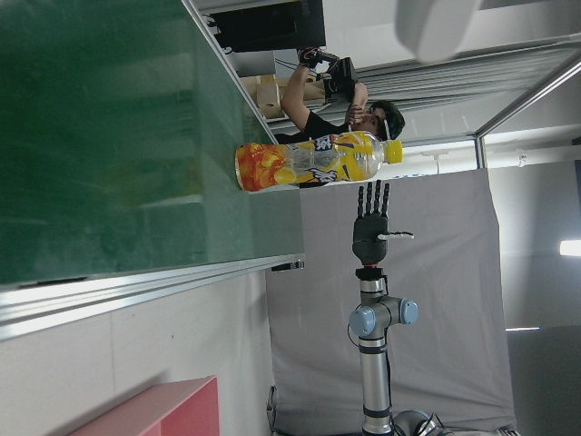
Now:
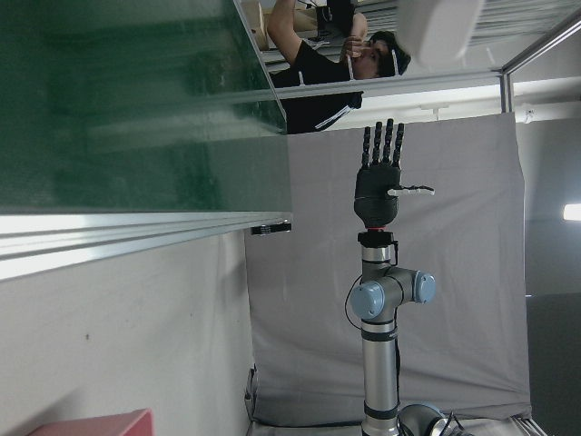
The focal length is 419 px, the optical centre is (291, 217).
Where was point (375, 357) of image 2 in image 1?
[370, 367]
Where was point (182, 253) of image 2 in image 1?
[222, 285]
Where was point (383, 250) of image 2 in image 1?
[376, 282]
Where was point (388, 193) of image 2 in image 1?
[378, 237]
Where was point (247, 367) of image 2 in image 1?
[268, 384]
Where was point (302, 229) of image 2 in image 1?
[313, 266]
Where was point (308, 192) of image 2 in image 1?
[317, 235]
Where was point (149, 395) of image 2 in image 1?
hidden
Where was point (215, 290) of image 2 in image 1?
[244, 315]
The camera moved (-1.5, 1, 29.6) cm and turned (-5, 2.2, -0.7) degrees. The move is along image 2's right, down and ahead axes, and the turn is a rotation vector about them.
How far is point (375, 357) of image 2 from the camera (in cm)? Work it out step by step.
Same point in image 1: (370, 367)
Lens distortion: small
With the camera's turn undone = (370, 367) rotated by (5, -2.2, 0.7) degrees = (350, 327)
Parallax in y = 327 − 357 = -30 px
Pixels from centre = 327 − 217 = 110 px
Depth = (focal length × move down − pixels from centre × move ahead) / parallax = (419 × 1 − 110 × 29.6) / (-30) = (419 − 3256) / (-30) = -2837 / (-30) = 94.6 cm
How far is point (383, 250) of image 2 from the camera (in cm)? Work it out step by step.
Same point in image 1: (376, 282)
Lens distortion: small
With the camera's turn undone = (376, 282) rotated by (5, -2.2, 0.7) degrees = (358, 246)
Parallax in x = 358 − 383 = -25 px
Pixels from centre = 358 − 291 = 67 px
Depth = (focal length × move right − pixels from centre × move ahead) / parallax = (419 × (-1.5) − 67 × 29.6) / (-25) = (-628.5 − 1983.2) / (-25) = -2611.7 / (-25) = 104.5 cm
